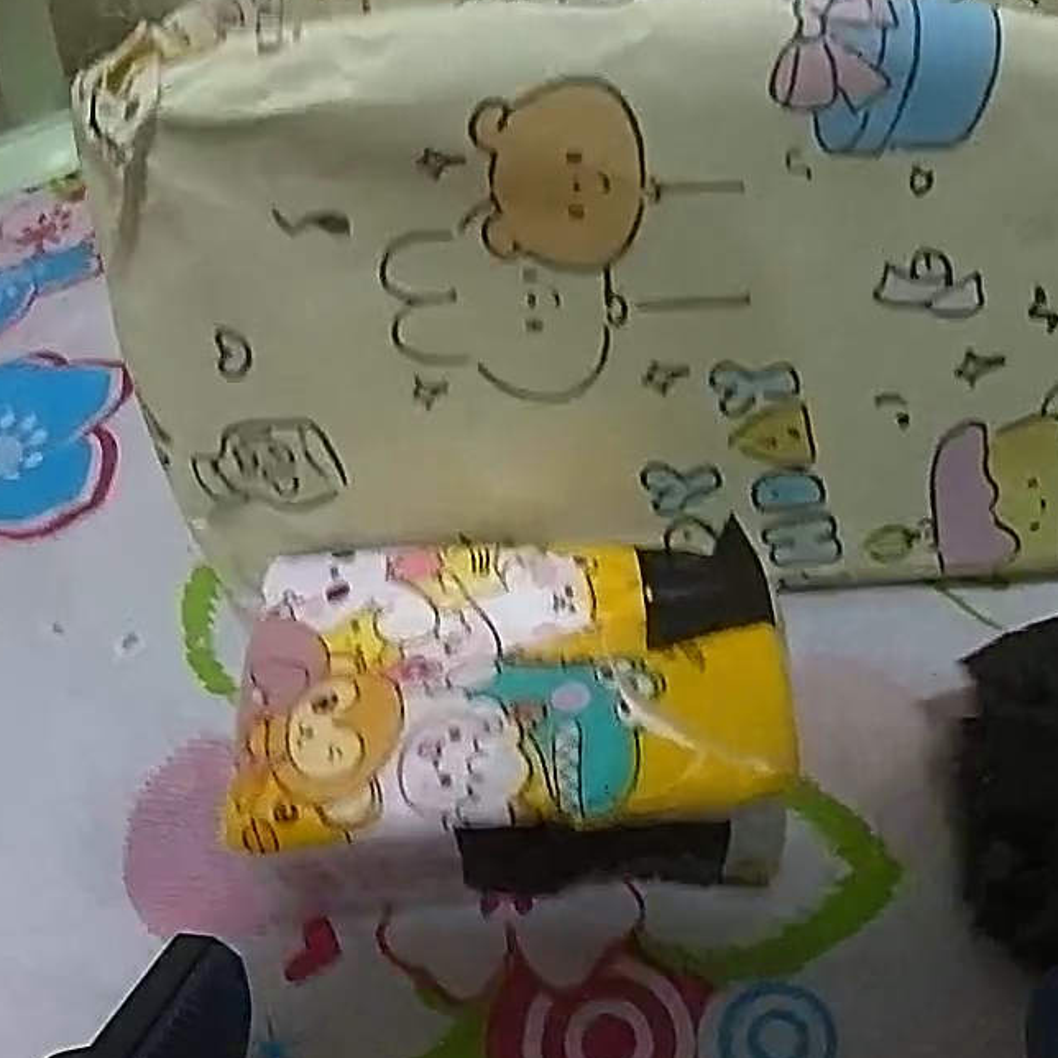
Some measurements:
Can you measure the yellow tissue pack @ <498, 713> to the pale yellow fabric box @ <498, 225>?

2.3in.

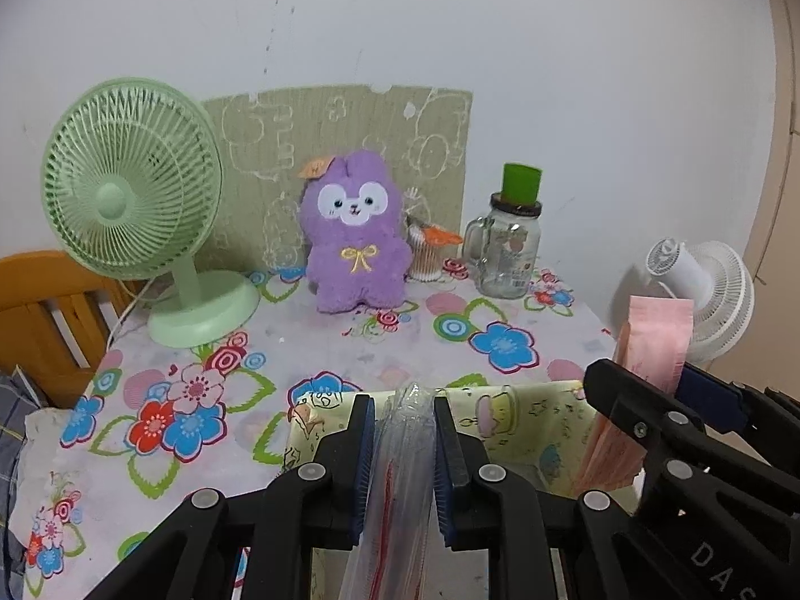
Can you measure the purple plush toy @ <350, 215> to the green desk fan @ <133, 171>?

10.2in.

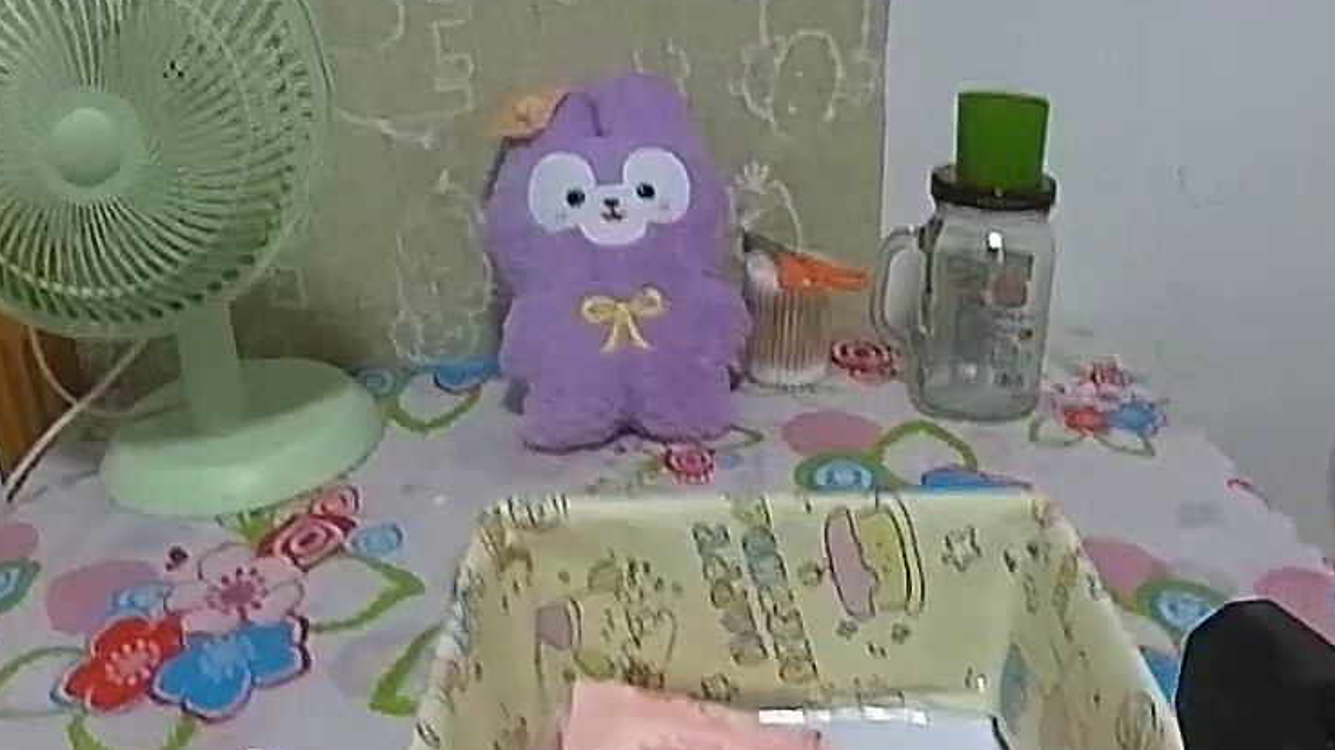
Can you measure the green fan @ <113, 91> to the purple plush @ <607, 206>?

10.8in.

